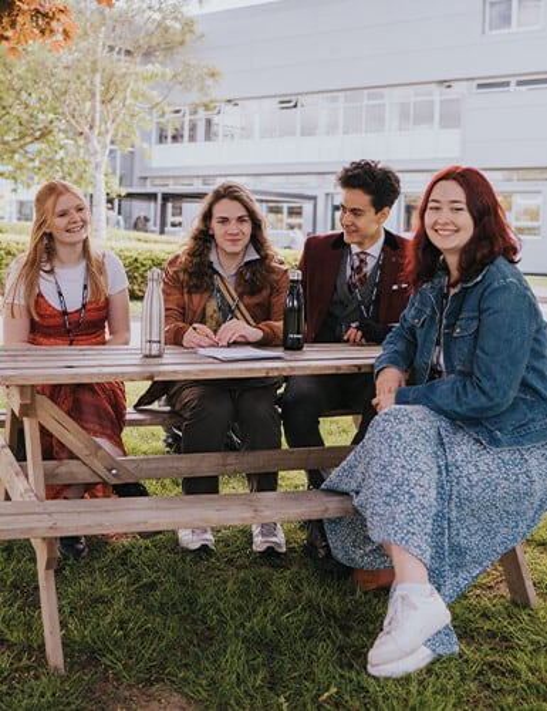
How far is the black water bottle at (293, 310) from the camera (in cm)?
350.0
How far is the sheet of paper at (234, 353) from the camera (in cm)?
323.6
